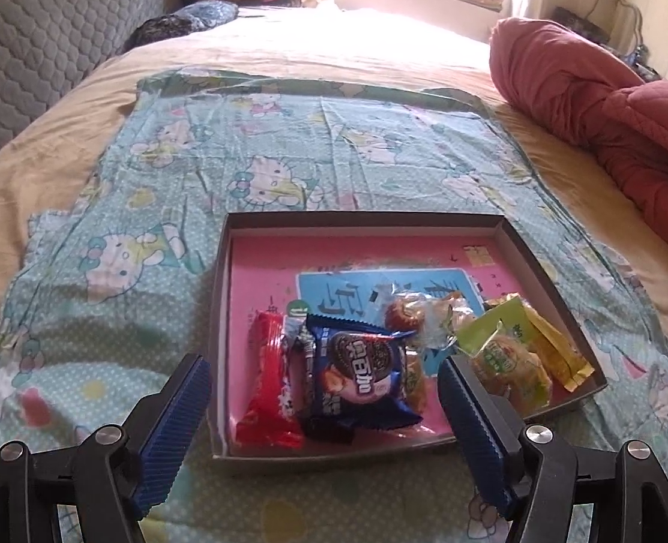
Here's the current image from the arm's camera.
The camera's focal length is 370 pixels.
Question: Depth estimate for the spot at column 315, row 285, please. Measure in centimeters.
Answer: 31.6cm

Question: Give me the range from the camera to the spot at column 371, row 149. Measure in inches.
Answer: 19.7in

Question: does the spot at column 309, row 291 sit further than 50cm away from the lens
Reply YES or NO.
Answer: NO

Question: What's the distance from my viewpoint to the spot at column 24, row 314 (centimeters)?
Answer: 22.9cm

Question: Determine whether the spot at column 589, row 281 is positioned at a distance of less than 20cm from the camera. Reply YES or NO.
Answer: NO

